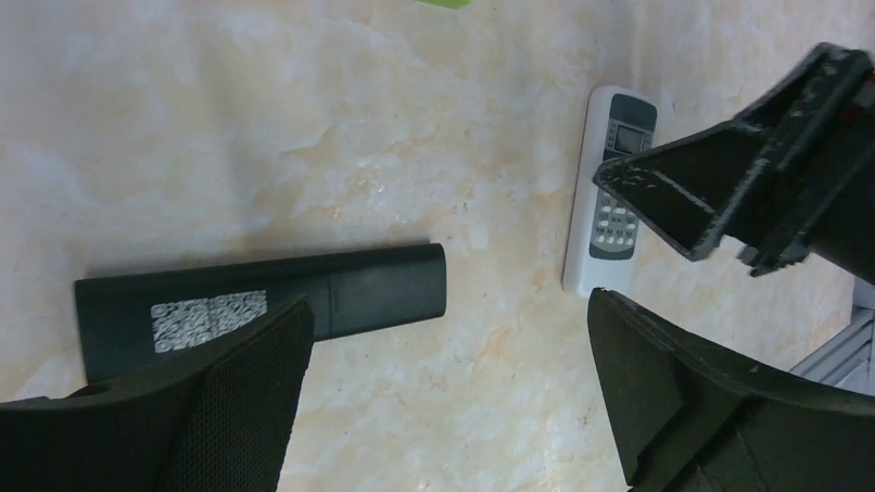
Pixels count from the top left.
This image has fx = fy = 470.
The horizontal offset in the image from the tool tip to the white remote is 101 millimetres right.
